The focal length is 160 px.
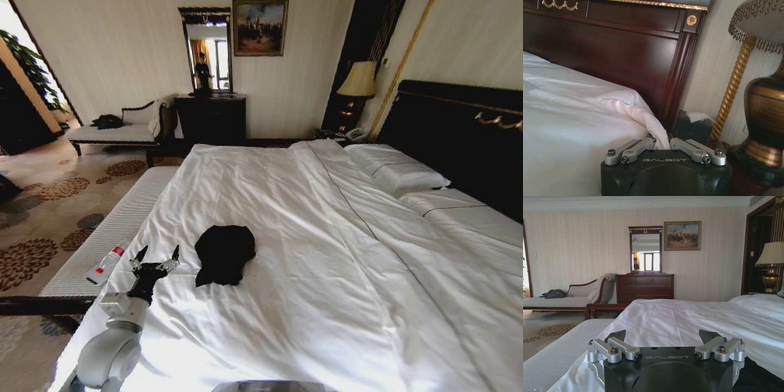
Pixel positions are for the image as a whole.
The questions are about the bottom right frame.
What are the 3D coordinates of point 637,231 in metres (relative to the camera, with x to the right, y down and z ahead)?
(-0.358, -1.342, 3.391)

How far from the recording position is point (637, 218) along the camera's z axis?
11.198ft

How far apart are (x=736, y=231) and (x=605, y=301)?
3.088 metres

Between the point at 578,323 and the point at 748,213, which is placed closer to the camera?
the point at 578,323

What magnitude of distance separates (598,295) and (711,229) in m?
2.692

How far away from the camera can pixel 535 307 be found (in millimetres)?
3014

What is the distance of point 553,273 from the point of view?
3617 millimetres

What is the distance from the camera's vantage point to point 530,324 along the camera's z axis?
2854 millimetres

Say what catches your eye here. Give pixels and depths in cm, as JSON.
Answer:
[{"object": "chaise", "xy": [571, 300], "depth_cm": 307.0}, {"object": "dark dresser", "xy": [644, 287], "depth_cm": 315.0}, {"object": "white bed", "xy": [693, 318], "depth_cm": 104.7}]

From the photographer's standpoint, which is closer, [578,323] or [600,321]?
[600,321]

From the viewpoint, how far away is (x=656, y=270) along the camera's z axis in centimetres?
354.4

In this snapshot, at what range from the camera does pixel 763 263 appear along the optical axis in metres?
2.229

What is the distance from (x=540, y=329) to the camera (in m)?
2.609

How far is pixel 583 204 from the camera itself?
3394 millimetres

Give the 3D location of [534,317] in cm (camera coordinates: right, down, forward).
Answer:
(-242.1, 44.9, 324.2)

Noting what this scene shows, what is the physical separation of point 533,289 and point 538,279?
26.4 cm

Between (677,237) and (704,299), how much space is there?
1.487 meters

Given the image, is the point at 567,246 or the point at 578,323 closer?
the point at 578,323
